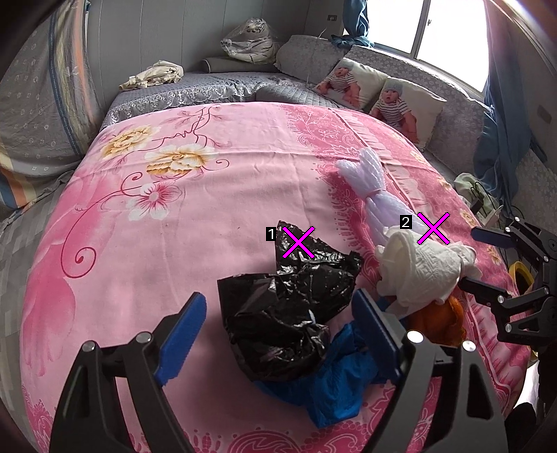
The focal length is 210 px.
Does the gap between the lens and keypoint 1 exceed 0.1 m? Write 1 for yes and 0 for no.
1

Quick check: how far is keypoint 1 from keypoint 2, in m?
0.216 m.

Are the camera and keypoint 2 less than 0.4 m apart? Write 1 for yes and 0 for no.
1

